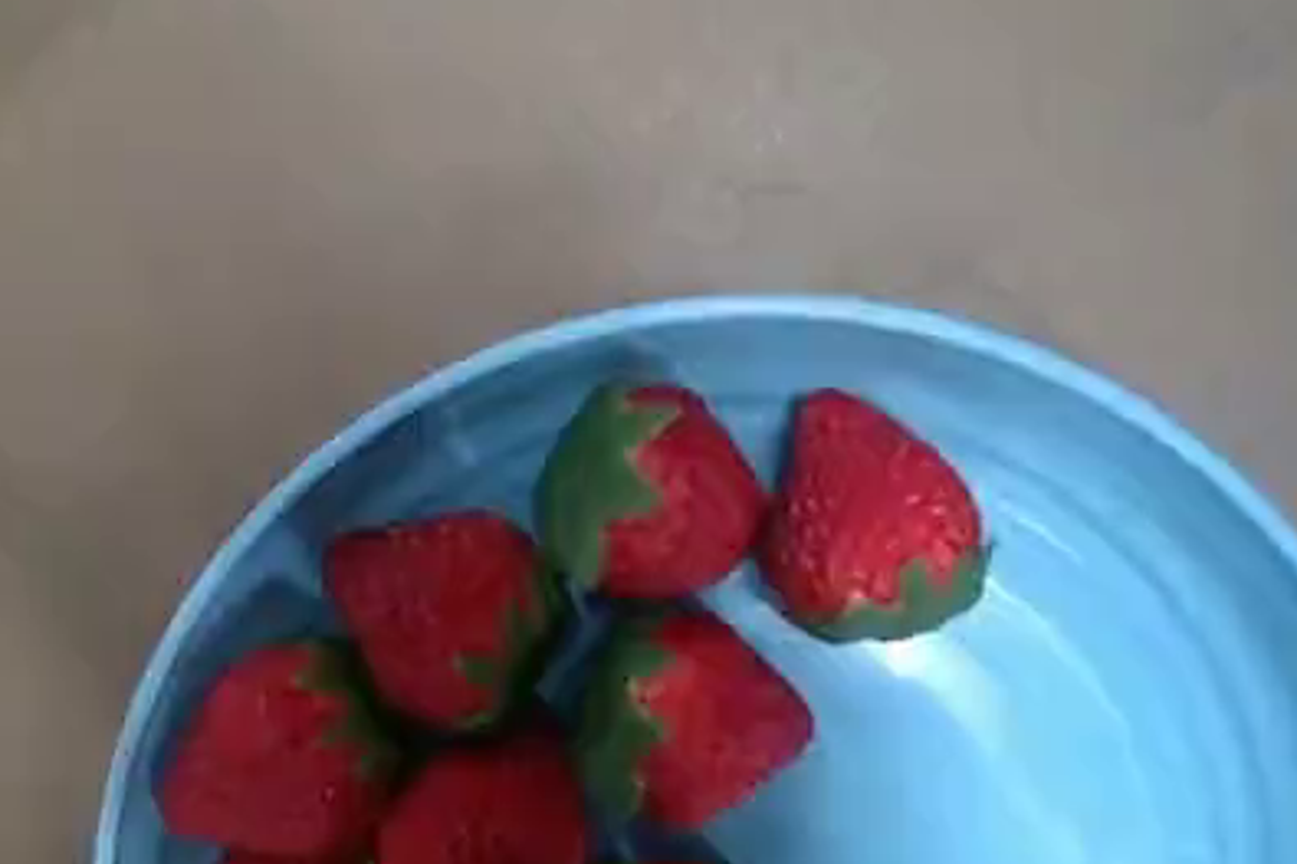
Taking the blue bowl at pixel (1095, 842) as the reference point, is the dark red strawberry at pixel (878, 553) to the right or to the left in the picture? Left
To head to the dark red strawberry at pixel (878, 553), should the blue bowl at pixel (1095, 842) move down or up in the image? Up
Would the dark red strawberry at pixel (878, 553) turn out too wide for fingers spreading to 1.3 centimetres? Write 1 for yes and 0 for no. 1
